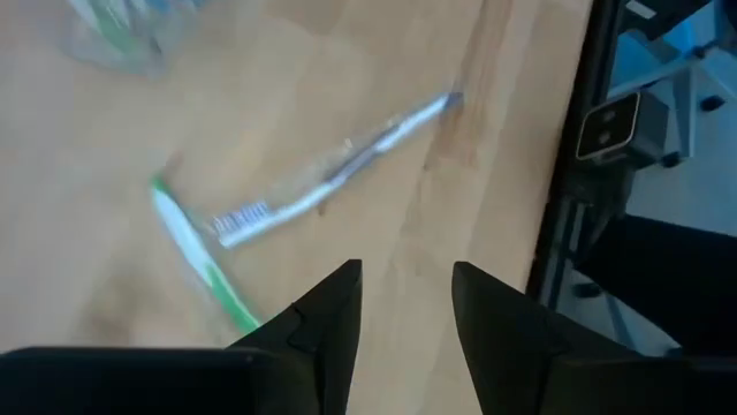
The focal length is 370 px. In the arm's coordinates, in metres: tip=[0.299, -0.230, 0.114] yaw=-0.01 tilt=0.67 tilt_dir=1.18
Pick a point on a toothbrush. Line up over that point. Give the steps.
Toothbrush: pixel (238, 225)
Going straight down, the gripper lands at: (332, 295)
Error right in the image ≈ -0.056 m
Error up in the image ≈ 0.039 m
Image right, in the arm's axes = (cos(yaw), sin(yaw)) = (cos(-0.01), sin(-0.01)) = (1.000, -0.010)
Image up, in the arm's axes = (-sin(yaw), cos(yaw)) = (0.010, 1.000)
Move = error right × image right + error up × image up = -0.056 × (1.000, -0.010) + 0.039 × (0.010, 1.000) = (-0.056, 0.040) m
Target = tip + move = (0.299, -0.230) + (-0.056, 0.040) = (0.243, -0.190) m
Distance to move = √((-0.056)² + 0.040²) = 0.069 m
Lined up already (within 0.02 m)? 0.069 ≥ 0.02, so no
